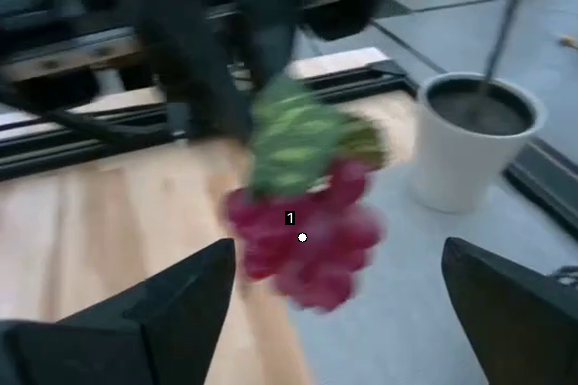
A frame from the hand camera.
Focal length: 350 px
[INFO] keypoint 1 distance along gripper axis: 2 cm.
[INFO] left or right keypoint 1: Left.
